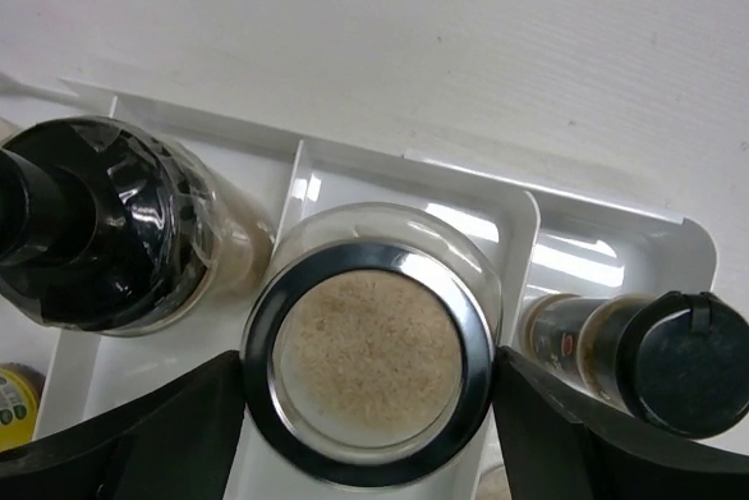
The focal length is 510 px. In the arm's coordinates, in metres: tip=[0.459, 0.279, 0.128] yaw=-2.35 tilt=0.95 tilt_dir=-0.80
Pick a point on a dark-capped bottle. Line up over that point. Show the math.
Dark-capped bottle: at (684, 361)
Where the gripper would land: (368, 359)
Gap right in the picture ~ 0.086 m
Gap up in the picture ~ -0.001 m
Picture right, in the arm's axes = (cos(yaw), sin(yaw)) = (cos(-2.35), sin(-2.35)) = (-0.703, -0.711)
Picture up, in the arm's axes = (-sin(yaw), cos(yaw)) = (0.711, -0.703)
Move = gap right * picture right + gap up * picture up = 0.086 * (-0.703, -0.711) + (-0.001) * (0.711, -0.703) = (-0.061, -0.060) m
New position = tip + move = (0.459, 0.279) + (-0.061, -0.060) = (0.398, 0.219) m
Length of the move = sqrt((-0.061)**2 + (-0.060)**2) = 0.086 m
Lined up before moving (within 0.02 m)? 0.086 >= 0.02, so no
